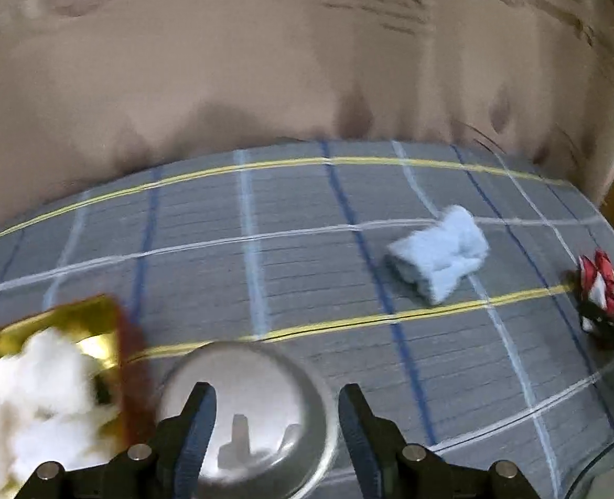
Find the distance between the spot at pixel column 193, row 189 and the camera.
approximately 0.343 meters
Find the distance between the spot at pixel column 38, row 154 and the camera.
approximately 0.289 meters
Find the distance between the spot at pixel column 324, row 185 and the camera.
approximately 0.360 meters
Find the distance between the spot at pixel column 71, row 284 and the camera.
approximately 0.251 meters
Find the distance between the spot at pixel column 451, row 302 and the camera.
approximately 0.261 meters
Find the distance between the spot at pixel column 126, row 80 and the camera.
approximately 0.277 meters
